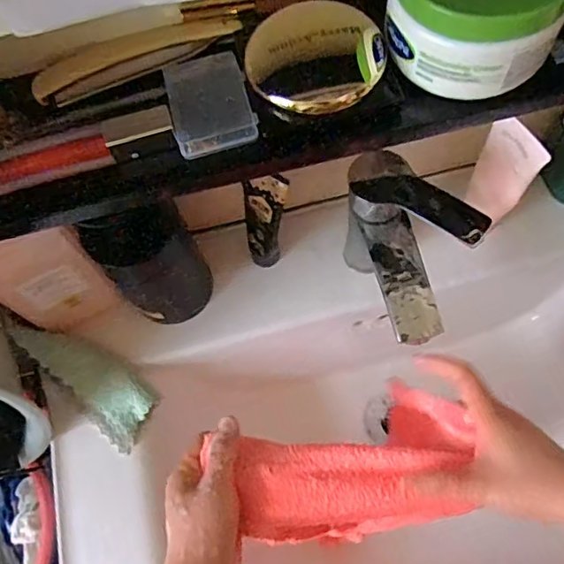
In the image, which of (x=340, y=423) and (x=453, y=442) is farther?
(x=340, y=423)

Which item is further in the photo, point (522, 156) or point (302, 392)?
point (302, 392)

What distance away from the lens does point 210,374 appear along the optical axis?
63.9cm

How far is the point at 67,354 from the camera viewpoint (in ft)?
1.76

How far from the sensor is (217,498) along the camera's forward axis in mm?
402

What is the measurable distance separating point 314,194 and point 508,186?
7.18 inches

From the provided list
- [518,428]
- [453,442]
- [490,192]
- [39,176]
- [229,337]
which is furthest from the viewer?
[229,337]

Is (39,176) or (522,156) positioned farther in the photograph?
(522,156)

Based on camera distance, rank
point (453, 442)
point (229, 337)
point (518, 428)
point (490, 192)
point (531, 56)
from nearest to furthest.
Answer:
point (531, 56) < point (518, 428) < point (453, 442) < point (490, 192) < point (229, 337)

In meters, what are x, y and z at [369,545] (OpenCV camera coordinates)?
(0.092, 0.280, 0.591)

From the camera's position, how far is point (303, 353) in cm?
66.2

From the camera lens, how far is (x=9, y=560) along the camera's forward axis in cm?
79.4

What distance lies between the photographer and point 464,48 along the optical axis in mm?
281

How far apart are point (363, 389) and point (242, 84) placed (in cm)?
44.9

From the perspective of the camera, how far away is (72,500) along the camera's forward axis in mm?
522

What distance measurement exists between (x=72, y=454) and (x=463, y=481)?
0.36 m

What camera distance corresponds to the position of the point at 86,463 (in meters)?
0.53

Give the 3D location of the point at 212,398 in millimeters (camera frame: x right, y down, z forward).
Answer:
(-80, 134, 645)

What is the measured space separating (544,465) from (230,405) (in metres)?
0.37

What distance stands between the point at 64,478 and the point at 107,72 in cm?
38.0

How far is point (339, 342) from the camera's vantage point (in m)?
0.66

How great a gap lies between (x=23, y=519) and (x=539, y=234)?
756mm

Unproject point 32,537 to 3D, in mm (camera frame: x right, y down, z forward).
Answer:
(-343, 351, 767)
